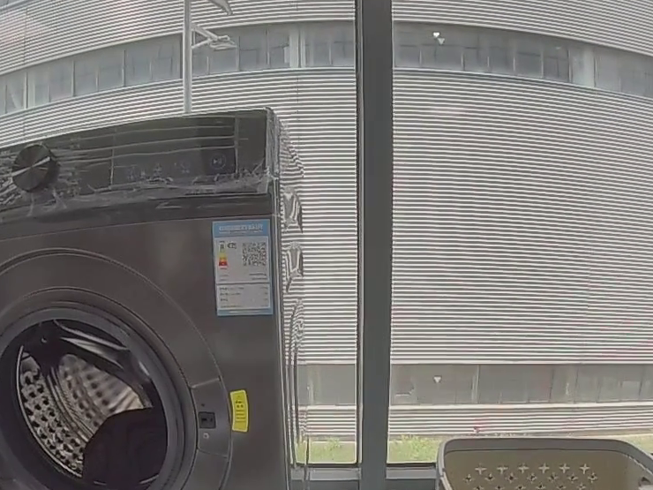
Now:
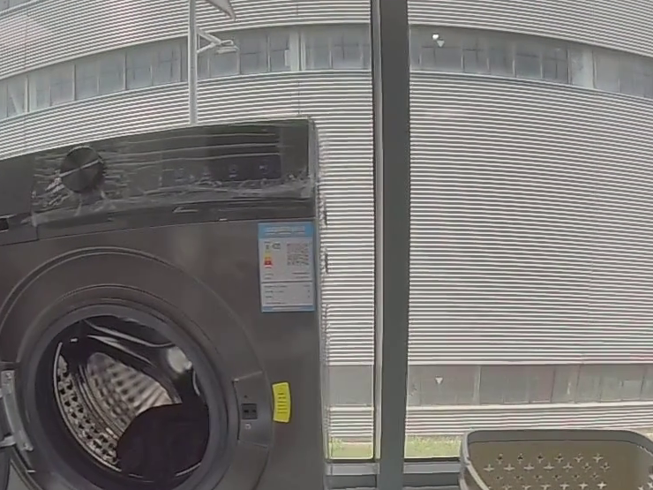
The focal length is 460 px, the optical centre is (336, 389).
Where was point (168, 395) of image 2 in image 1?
[139, 399]
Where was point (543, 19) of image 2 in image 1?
[533, 10]
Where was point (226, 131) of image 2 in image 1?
[180, 124]
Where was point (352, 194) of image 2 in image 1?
[342, 192]
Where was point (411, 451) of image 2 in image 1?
[399, 455]
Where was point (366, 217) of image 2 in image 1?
[351, 216]
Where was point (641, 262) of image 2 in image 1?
[636, 262]
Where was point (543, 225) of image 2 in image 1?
[532, 223]
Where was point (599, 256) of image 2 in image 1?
[591, 255]
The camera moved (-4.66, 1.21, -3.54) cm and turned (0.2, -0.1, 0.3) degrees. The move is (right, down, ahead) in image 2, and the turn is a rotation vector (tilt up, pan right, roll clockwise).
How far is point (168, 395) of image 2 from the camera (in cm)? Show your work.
Same point in image 1: (139, 399)
Lens distortion: too large to triangulate
Depth ≈ 67.1 cm
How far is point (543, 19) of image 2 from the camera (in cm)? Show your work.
Same point in image 1: (533, 10)
Lens distortion: too large to triangulate
Depth ≈ 90.9 cm
